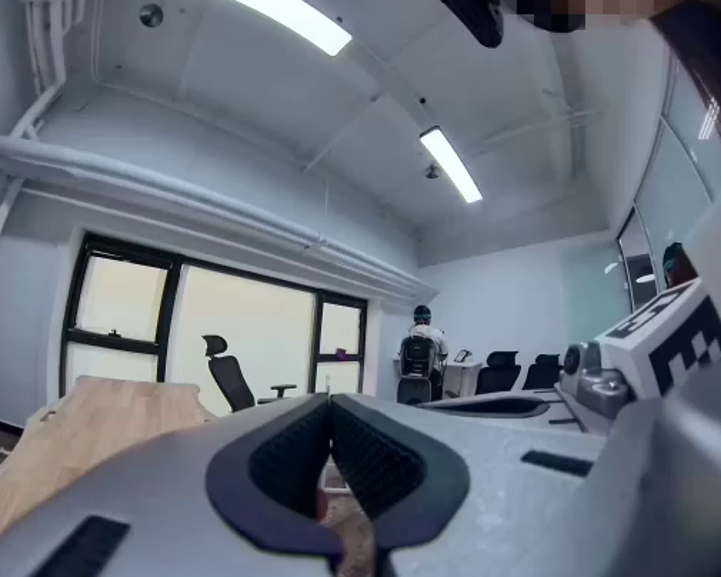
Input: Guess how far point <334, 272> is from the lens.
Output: 2.7 m
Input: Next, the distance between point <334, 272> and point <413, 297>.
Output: 1.9 m
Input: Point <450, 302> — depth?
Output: 3.6 m
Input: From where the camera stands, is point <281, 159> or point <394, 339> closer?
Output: point <281, 159>
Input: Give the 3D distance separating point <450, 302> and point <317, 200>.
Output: 2.7 m
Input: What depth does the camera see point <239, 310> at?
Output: 2.1 m
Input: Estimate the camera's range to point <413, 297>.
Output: 4.1 m
